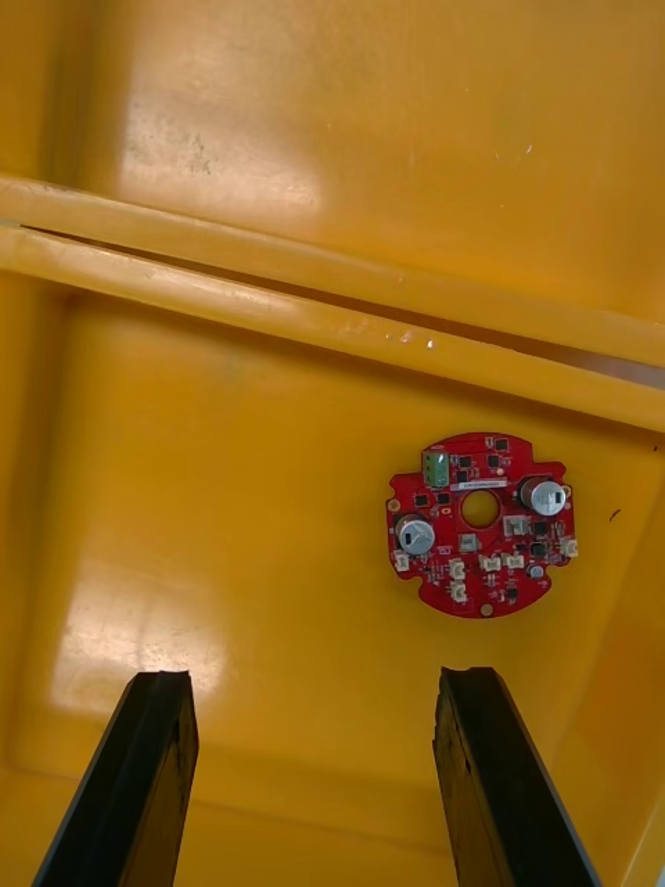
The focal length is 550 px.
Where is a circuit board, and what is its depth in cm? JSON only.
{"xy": [480, 524], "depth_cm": 26.9}
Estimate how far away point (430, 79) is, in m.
0.234
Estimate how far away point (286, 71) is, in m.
0.233
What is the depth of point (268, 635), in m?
0.287
